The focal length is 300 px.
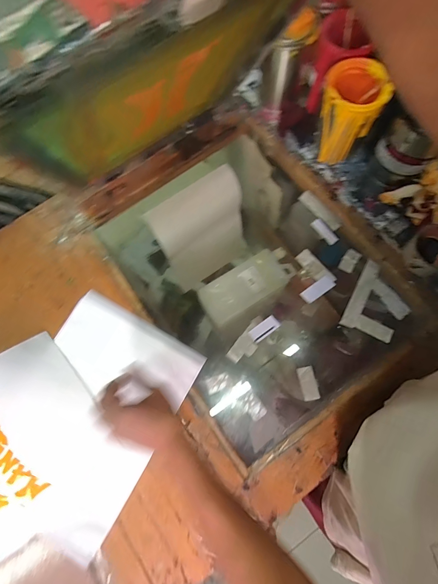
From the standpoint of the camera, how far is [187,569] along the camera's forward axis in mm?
465

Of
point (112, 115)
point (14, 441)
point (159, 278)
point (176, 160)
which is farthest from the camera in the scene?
point (159, 278)

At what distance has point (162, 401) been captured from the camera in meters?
0.413

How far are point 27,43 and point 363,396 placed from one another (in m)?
0.590

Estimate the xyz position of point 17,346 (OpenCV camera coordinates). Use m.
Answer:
(-0.360, 0.098, 0.539)

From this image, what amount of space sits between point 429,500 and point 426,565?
43 mm

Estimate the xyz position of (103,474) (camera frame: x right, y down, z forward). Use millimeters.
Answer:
(-196, 309, 509)

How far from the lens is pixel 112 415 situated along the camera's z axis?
41.2cm

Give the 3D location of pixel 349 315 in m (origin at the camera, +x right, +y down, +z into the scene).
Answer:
(0.241, 0.043, 0.557)

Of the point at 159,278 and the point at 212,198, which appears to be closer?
the point at 212,198

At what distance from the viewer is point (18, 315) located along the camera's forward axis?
58.1 cm

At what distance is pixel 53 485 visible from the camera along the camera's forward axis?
490mm

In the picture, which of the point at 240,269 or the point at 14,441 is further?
the point at 240,269

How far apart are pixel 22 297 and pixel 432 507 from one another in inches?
26.59

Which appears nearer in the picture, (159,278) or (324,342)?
(324,342)

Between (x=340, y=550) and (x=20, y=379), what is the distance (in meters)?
0.584

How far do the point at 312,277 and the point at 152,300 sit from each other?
0.676m

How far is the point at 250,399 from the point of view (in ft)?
1.741

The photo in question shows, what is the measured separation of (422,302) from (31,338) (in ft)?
2.354

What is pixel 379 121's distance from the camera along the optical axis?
1.843 feet

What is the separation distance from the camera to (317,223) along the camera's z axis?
59.8 centimetres

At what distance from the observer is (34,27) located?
0.549 feet

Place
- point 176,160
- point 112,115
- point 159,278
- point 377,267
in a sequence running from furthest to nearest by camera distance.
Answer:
1. point 159,278
2. point 176,160
3. point 377,267
4. point 112,115
